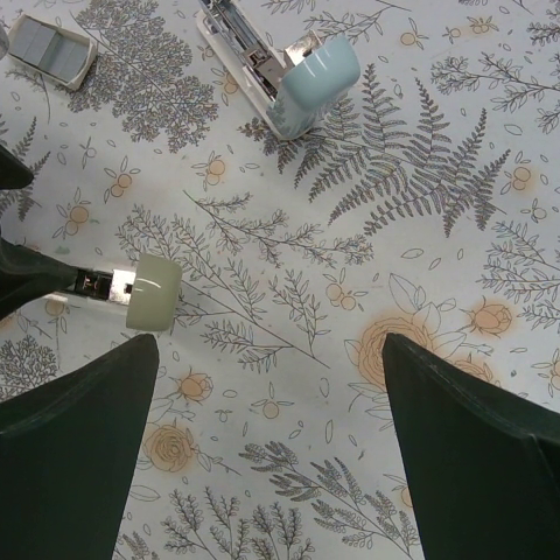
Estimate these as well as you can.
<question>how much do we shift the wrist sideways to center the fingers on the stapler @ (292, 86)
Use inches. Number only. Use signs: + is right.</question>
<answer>0.3</answer>
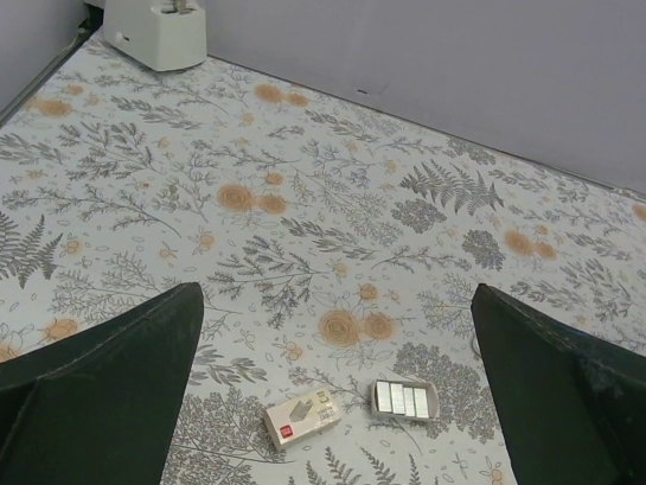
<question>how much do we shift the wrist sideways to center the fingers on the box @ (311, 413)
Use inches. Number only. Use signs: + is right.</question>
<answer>-0.9</answer>
